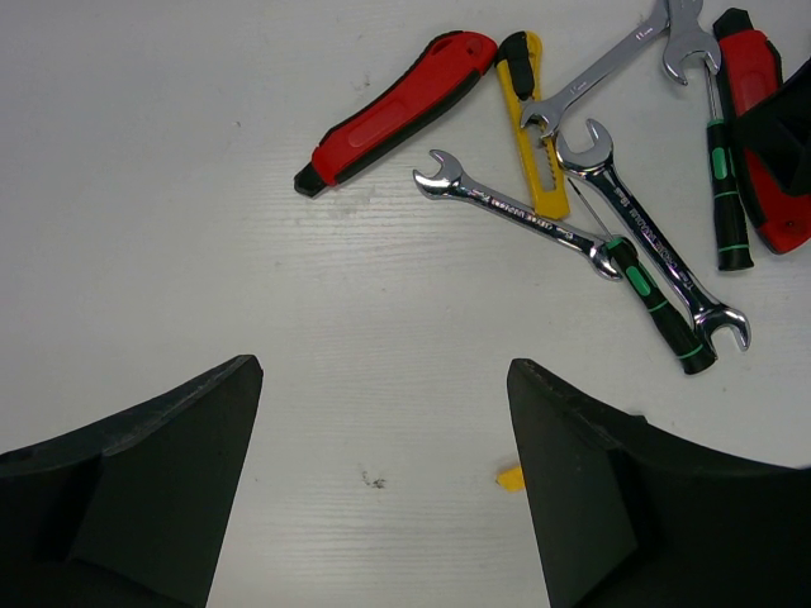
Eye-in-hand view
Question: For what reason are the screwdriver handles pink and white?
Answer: They are black and green, not pink and white.

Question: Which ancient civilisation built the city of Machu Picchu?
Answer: Machu Picchu was built by the Inca civilisation.

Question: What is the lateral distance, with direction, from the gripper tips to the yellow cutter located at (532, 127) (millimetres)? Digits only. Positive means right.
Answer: 92

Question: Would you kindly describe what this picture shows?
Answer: The picture shows utility knives, wrenches and screwdrivers lying on a pale surface, with dark gripper fingers in the foreground.

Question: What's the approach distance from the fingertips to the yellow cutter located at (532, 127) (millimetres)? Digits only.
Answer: 221

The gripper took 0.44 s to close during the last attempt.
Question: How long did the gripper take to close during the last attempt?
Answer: 0.44 s

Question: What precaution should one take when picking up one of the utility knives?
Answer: Keep the blade retracted.

